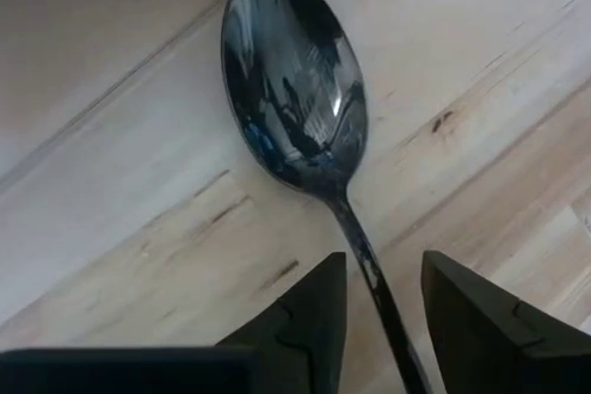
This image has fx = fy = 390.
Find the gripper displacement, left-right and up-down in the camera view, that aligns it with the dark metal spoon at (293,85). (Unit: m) Roughly 0.028 m to the left and 0.049 m up.
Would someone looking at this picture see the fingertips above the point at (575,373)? Yes.
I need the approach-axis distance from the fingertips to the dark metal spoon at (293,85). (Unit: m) Approximately 0.017 m.
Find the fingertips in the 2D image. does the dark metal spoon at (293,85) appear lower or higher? The dark metal spoon at (293,85) is higher in the 2D image.
